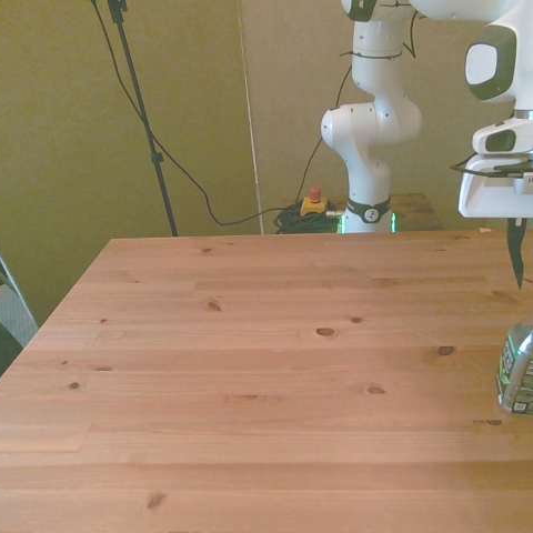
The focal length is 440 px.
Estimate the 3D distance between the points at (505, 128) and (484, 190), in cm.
7.5
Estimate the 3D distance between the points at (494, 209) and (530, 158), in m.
0.069
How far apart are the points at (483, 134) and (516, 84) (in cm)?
6.5
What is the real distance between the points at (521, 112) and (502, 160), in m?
0.054
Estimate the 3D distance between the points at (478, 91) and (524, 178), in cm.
12.6
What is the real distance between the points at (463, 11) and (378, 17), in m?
0.212
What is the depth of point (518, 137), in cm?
48.3
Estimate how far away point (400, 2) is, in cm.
79.3
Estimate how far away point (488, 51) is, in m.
0.507
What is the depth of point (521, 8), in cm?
47.5
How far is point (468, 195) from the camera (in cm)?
53.7
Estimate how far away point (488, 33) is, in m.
0.511
